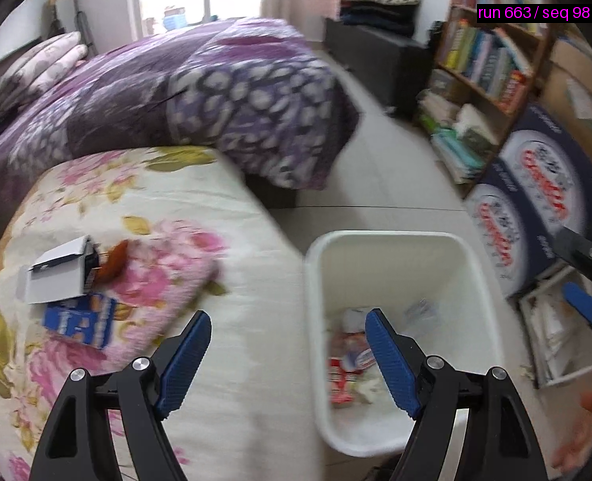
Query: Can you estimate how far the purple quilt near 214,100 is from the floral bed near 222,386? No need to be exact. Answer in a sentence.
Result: The purple quilt near 214,100 lies at a distance from the floral bed near 222,386 of about 39 centimetres.
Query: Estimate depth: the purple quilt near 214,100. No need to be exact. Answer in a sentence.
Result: Looking through the camera, the purple quilt near 214,100 is about 34 centimetres away.
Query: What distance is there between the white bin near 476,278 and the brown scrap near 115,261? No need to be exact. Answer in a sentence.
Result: The straight-line distance between the white bin near 476,278 and the brown scrap near 115,261 is 42 centimetres.
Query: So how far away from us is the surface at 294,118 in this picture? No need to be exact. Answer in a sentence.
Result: The distance from the camera to the surface at 294,118 is 35 centimetres.
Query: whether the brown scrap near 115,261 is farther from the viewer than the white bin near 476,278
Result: Nope
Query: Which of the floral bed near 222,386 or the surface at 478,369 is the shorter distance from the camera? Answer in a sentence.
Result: For the floral bed near 222,386 versus the surface at 478,369, closer to the camera is the floral bed near 222,386.
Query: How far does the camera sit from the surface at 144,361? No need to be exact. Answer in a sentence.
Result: Seen from the camera, the surface at 144,361 lies at a depth of 6 centimetres.
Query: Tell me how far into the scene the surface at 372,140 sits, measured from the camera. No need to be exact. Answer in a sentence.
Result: The camera sees the surface at 372,140 at a depth of 85 centimetres.
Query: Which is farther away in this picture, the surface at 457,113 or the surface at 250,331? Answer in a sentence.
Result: Of the two, the surface at 457,113 and the surface at 250,331, the farther is the surface at 457,113.
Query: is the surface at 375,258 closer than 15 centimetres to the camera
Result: Nope
